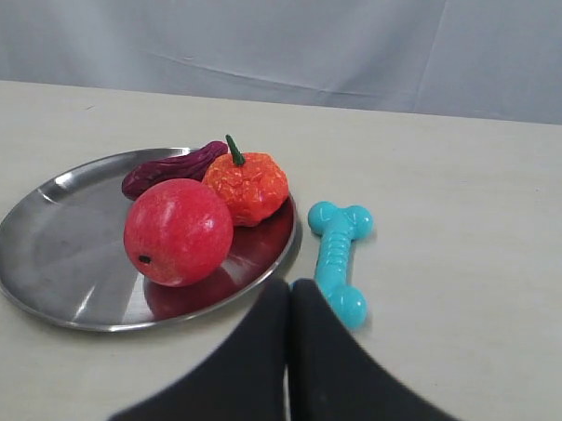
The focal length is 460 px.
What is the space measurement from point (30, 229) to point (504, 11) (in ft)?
2.816

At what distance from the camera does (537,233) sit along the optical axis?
43.1 centimetres

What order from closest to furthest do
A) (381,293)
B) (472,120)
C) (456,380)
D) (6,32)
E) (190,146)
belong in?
(456,380) → (381,293) → (190,146) → (472,120) → (6,32)

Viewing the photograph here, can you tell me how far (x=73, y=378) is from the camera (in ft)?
0.995

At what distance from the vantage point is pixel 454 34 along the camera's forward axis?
2.884 feet

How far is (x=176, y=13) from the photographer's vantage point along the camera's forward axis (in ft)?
2.934

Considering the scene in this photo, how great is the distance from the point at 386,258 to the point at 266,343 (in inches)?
13.00

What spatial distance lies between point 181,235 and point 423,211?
0.252 metres

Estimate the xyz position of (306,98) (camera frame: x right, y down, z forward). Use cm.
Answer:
(5.5, -24.1, 98.4)

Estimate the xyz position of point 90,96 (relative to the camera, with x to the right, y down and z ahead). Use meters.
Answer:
(-0.284, -0.171, 0.684)

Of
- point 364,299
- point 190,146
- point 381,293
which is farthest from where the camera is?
point 190,146

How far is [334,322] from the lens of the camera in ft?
0.309

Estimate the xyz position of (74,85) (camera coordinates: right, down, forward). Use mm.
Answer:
(-436, -266, 970)

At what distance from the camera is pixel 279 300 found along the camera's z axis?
10.2 cm

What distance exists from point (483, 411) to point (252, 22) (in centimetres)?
80.8

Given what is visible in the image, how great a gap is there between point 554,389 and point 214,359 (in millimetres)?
305

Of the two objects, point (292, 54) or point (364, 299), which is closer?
point (364, 299)

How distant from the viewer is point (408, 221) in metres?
0.443

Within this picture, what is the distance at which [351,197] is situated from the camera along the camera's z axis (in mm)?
476

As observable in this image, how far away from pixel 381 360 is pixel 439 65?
75.8 cm

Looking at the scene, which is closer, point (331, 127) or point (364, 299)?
point (364, 299)

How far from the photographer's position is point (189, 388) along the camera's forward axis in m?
0.067
